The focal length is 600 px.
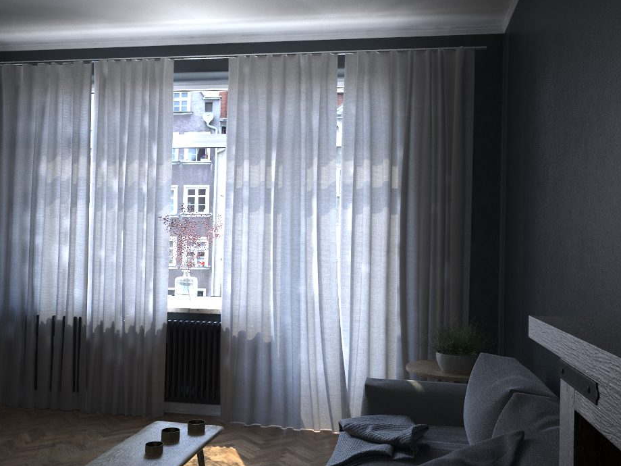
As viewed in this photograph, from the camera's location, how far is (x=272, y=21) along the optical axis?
4479 mm

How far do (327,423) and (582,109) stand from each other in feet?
9.43

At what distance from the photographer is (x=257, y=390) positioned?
4.46 metres

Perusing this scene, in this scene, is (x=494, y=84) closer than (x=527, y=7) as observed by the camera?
No

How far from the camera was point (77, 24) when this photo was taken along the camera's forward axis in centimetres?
462

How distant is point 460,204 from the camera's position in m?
4.26

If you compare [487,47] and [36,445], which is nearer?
[36,445]

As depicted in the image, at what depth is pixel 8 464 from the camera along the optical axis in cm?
349

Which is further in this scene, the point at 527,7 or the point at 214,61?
the point at 214,61

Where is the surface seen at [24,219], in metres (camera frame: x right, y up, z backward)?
(-2.31, 0.11, -4.83)

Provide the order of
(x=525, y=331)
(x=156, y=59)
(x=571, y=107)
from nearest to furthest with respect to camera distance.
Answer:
(x=571, y=107) → (x=525, y=331) → (x=156, y=59)

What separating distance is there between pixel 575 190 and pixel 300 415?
2.66 m

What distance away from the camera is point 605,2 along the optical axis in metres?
2.16

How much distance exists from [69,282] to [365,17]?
9.96ft

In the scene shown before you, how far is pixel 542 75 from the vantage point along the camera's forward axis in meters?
3.16

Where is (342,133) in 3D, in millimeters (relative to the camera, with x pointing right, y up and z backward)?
(238, 739, -4460)

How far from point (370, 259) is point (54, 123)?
9.02ft

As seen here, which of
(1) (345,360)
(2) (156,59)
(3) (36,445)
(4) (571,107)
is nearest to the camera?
(4) (571,107)

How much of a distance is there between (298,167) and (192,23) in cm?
136

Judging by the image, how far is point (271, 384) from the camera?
14.5 feet

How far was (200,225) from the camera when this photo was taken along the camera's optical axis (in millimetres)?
4990

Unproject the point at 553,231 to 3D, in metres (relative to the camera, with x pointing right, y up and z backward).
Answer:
(1.15, 0.01, -2.83)

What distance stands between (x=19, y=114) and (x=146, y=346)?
2182 millimetres
